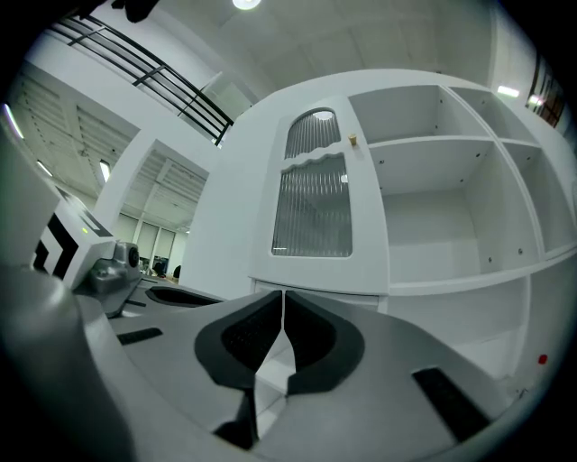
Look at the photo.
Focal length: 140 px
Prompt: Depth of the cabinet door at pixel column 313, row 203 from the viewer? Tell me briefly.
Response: It's about 301 mm away.

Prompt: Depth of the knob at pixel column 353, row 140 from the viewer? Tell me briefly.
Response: It's about 266 mm away.

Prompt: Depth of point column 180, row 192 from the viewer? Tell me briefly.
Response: It's about 2333 mm away.

